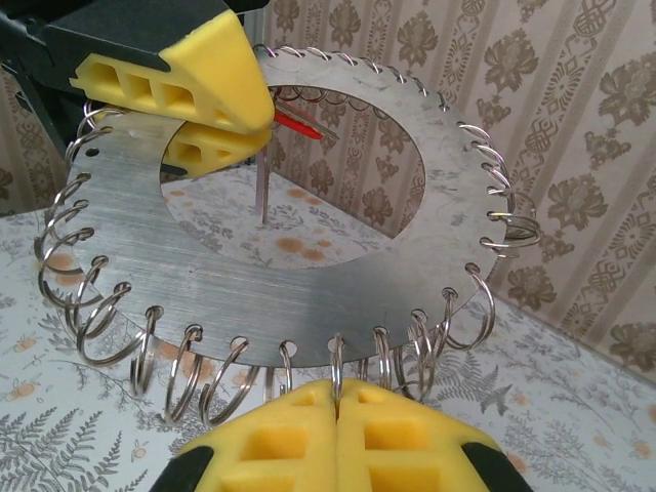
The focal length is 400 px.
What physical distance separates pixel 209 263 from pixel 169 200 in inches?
24.28

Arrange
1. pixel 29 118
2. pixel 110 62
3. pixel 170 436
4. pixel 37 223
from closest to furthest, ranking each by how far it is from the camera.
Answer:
pixel 110 62 → pixel 170 436 → pixel 37 223 → pixel 29 118

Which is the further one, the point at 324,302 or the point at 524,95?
the point at 524,95

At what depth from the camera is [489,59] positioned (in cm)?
52.0

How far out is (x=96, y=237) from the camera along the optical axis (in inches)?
4.26

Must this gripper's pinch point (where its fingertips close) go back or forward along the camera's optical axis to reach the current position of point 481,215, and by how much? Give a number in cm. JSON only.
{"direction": "forward", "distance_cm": 3.0}

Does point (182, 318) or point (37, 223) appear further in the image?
point (37, 223)

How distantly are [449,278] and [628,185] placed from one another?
47.3cm

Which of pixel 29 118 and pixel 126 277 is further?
pixel 29 118

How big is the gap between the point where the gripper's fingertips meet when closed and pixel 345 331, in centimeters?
1.6

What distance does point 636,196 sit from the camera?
45.6 centimetres

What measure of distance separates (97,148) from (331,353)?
99 millimetres

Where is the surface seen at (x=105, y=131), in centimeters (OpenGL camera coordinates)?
(-7.5, 3.8, -13.2)

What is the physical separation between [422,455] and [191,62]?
124 millimetres

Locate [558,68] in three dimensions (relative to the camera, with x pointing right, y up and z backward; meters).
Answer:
(0.270, 0.211, -0.471)

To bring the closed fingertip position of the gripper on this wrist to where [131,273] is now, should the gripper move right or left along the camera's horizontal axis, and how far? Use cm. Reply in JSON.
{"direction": "left", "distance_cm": 5.3}

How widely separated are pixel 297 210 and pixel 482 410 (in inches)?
17.10

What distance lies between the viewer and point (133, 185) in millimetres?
119

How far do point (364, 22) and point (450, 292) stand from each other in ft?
2.08

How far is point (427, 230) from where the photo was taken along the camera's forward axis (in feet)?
0.39

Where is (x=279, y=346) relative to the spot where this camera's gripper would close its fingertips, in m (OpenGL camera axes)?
(-0.013, 0.012, -0.002)

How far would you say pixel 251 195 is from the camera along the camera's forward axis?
2.393 feet

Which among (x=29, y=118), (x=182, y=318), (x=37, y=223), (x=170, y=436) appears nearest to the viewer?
(x=182, y=318)

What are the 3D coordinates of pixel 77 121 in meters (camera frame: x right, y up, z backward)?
(-0.100, 0.049, -0.156)

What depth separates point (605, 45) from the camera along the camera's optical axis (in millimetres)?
435

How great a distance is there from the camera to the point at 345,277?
0.11 m

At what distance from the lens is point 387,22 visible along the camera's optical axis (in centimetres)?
59.9
